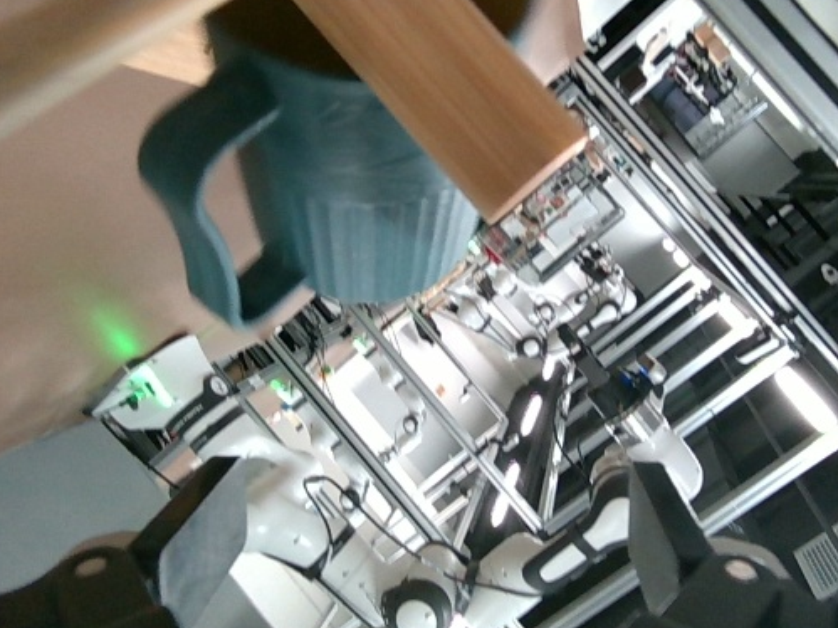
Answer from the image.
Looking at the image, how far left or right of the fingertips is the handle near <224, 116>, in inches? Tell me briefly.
Probably 1.7 in to the left.

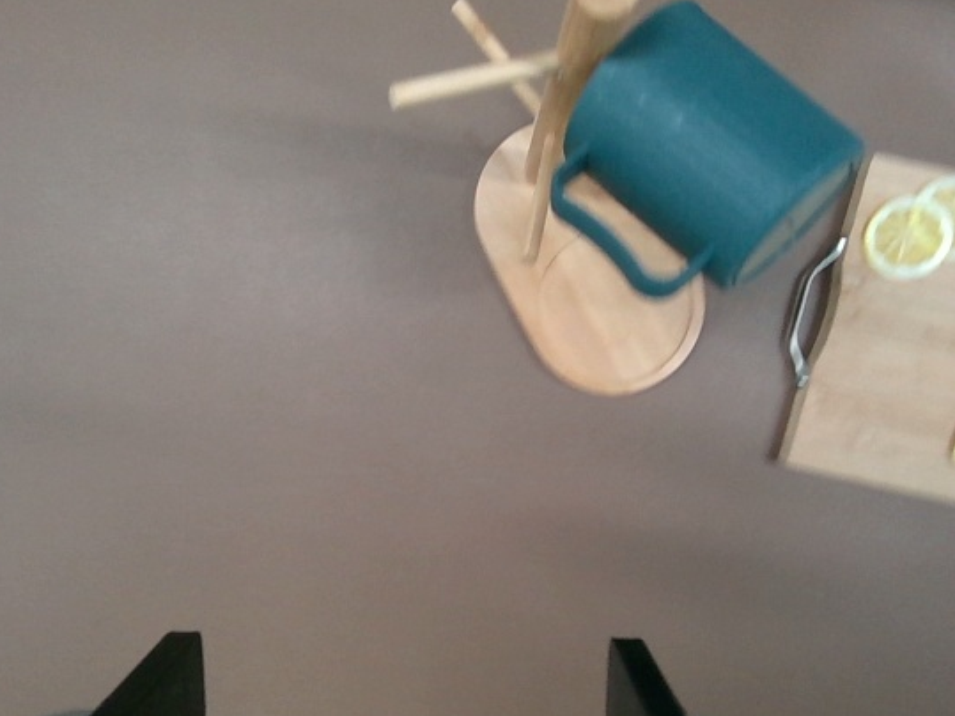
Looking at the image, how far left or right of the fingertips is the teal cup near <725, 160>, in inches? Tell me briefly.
Probably 4.6 in to the right.

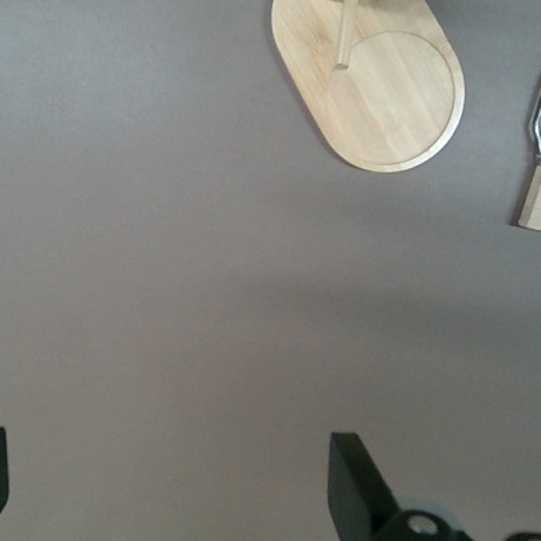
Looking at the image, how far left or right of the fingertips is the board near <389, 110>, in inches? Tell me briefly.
Probably 7.3 in to the right.

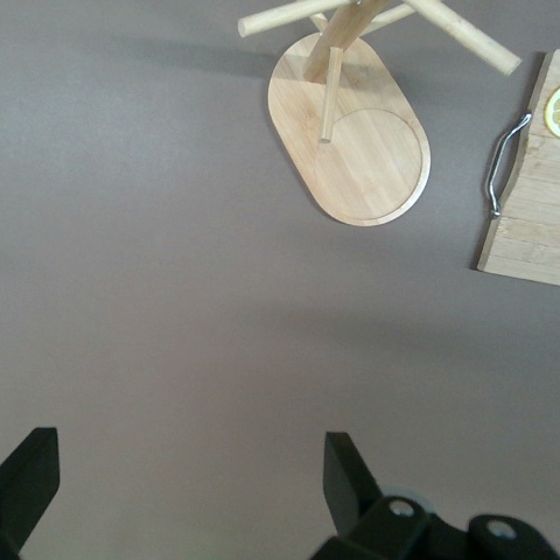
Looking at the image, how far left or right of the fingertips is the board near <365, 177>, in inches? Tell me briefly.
Probably 6.8 in to the right.

